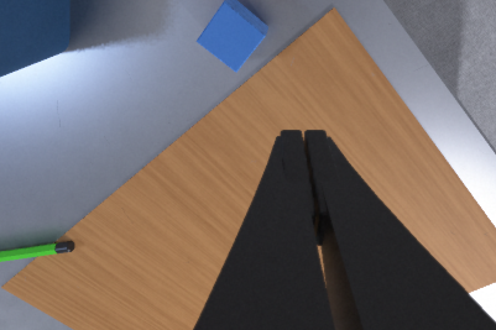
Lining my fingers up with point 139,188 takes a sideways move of 11 centimeters to the left.
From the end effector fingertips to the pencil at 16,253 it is 33 centimeters.
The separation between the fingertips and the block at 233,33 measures 11 centimeters.
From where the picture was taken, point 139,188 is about 26 centimeters away.
